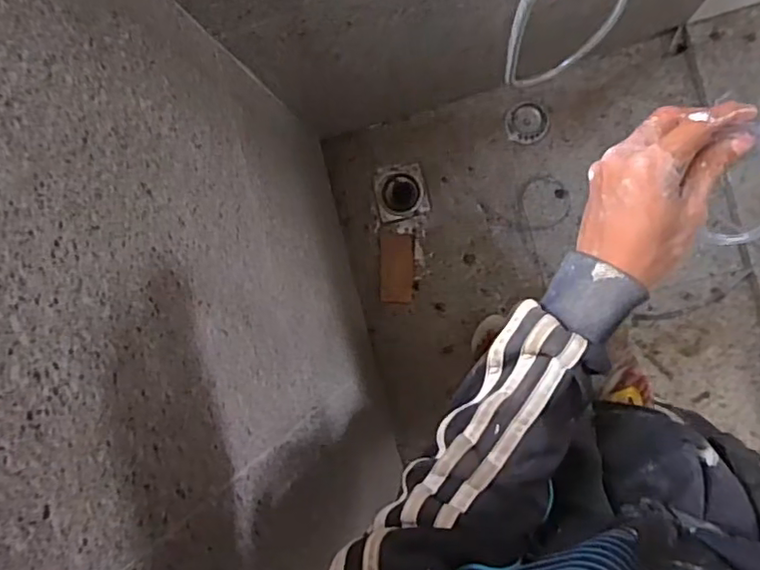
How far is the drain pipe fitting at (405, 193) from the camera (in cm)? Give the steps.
Edges: (395, 164), (406, 219)
True size ~ 12.8 cm
Size in the image = sqrt((406 - 395)**2 + (219 - 164)**2) = 56 px
Focal length ~ 600 px
Depth = focal length * true size / size in the image = 600 * 12.8 / 56 = 137.1 cm
